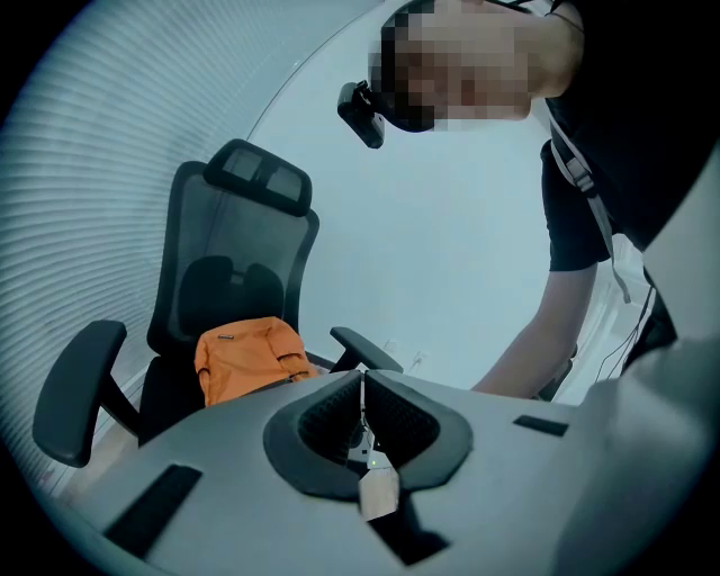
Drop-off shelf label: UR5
Prompt: Camera distance of pixel (390,153)?
Response: Approximately 65.2 centimetres.

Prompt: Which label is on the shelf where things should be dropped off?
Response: The drop-off shelf is labelled UR5.

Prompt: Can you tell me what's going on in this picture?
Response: A person in a black top with a device strapped to their head leans in beside a black mesh office chair holding an orange bag, with dark gripper fingers in the foreground.

Prompt: Between the backpack seen at (248,353) and pixel (441,219), which is nearer the lens?
Response: the backpack seen at (248,353)

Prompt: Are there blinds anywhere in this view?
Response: Yes, on the left.

